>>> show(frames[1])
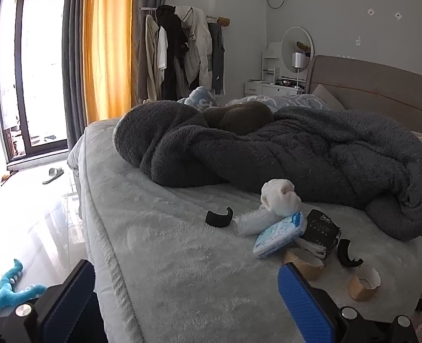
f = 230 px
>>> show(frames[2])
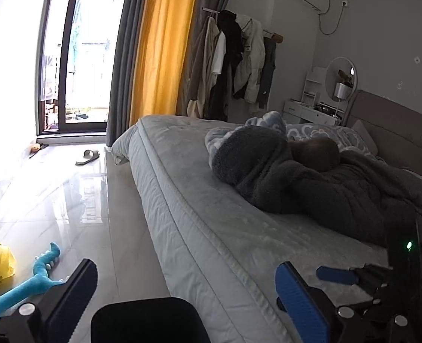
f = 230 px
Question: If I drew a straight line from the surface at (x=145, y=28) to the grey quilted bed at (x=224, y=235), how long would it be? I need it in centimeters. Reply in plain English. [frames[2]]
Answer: approx 184.8cm

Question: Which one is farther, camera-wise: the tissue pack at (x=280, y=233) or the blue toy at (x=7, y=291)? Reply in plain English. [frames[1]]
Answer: The blue toy is the farther one.

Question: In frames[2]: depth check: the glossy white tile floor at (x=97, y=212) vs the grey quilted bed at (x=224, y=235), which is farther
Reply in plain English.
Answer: Farther: the glossy white tile floor

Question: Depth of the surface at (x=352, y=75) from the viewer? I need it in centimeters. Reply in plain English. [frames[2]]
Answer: 209.2cm from the camera.

